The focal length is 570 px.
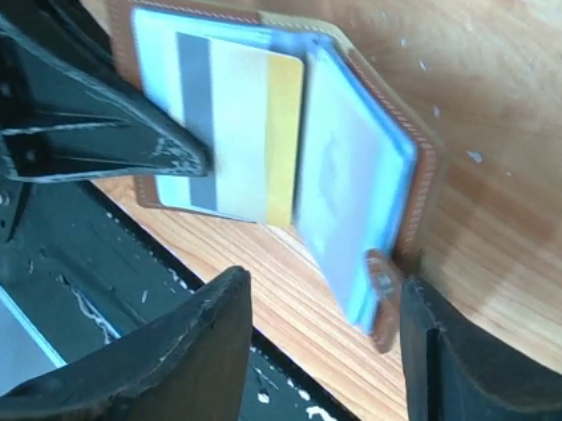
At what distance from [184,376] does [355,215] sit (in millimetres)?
110

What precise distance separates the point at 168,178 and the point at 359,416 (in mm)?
144

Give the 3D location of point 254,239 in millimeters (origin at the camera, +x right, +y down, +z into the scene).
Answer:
(-13, 16, 308)

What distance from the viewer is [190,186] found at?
0.258 metres

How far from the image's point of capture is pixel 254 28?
0.666ft

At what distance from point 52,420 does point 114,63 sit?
0.198m

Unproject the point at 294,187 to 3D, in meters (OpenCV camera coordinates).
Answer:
(0.006, -0.010, 0.247)

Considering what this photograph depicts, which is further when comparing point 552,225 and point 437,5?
point 437,5

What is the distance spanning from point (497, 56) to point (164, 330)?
18.1cm

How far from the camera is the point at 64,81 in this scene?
0.762 feet

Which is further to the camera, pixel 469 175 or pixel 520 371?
pixel 469 175

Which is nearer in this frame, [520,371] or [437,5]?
[520,371]

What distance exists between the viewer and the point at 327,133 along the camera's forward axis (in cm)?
20.6

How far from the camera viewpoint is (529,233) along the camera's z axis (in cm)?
21.8

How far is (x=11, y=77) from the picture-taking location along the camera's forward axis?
0.766 feet

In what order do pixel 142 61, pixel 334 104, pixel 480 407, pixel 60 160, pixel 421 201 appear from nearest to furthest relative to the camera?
pixel 480 407, pixel 421 201, pixel 334 104, pixel 142 61, pixel 60 160

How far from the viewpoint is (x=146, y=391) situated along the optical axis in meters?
0.079

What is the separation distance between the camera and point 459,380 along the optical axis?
0.244ft

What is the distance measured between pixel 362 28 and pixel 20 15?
5.45 inches

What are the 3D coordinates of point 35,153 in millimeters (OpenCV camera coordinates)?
(-101, -24, 249)

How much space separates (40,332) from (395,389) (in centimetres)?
28.8

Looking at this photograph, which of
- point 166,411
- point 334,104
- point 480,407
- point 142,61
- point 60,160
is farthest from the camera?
point 60,160

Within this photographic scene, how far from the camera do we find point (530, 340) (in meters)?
0.219
